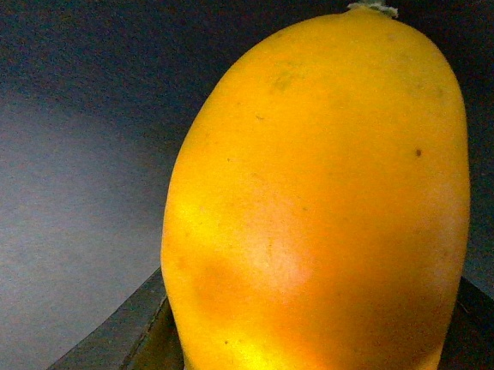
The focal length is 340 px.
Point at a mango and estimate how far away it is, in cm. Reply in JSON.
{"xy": [326, 207], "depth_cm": 5.9}
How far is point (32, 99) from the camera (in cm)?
10.4
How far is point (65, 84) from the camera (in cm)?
10.5
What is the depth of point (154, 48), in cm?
10.8
